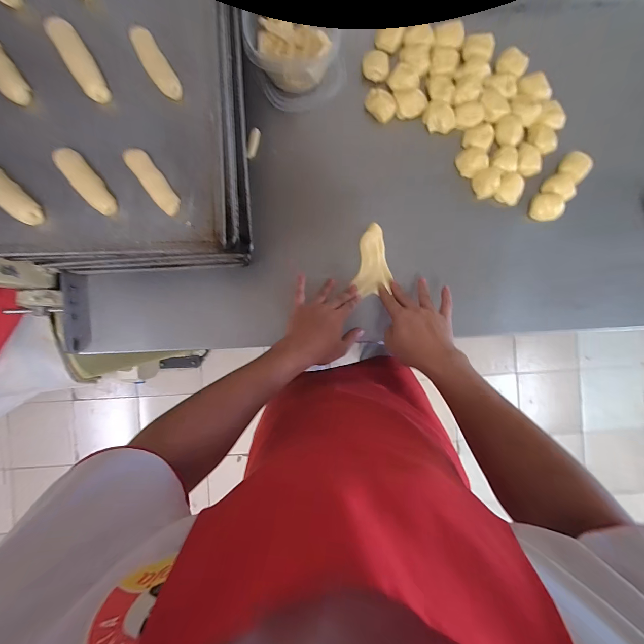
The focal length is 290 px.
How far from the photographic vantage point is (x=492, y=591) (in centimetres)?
15.1

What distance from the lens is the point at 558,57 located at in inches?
24.13

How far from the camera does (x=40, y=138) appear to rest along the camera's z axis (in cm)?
37.4

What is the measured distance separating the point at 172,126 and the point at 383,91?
385 millimetres

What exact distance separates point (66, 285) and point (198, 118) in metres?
0.394

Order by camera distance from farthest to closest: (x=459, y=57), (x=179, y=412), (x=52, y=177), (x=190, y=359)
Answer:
(x=190, y=359) > (x=459, y=57) > (x=52, y=177) > (x=179, y=412)

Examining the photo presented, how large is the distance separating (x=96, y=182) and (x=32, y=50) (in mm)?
198

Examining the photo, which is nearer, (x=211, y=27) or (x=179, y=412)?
(x=179, y=412)

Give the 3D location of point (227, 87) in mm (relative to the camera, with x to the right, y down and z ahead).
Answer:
(-130, -323, 405)

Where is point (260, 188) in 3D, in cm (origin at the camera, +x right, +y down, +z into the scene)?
(-14.3, -31.0, 68.5)

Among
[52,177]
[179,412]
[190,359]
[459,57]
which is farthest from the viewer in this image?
[190,359]

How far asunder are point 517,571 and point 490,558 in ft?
0.055

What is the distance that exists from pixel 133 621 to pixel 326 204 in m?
0.719

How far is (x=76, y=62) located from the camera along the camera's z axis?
37.0cm

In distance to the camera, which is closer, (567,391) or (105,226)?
(105,226)

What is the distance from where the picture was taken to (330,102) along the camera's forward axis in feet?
1.913

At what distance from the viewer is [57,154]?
1.168ft

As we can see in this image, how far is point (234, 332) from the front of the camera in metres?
0.824

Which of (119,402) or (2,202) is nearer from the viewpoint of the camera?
(2,202)

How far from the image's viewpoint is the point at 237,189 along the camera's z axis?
42.2 centimetres

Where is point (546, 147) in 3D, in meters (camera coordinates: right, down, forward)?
(0.413, -0.320, 0.540)

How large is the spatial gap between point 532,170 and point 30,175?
779 mm

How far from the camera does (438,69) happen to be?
0.550 meters
